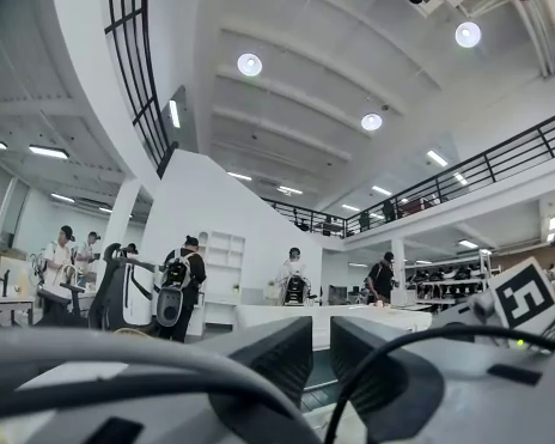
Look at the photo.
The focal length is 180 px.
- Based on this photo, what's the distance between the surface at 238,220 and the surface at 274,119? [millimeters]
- 4005 mm
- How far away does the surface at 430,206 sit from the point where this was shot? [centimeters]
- 369.1 cm
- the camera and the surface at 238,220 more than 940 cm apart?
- no
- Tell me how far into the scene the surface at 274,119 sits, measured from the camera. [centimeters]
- 580.2 cm
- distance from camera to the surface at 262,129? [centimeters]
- 616.2 cm
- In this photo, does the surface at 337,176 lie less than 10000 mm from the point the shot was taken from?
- yes
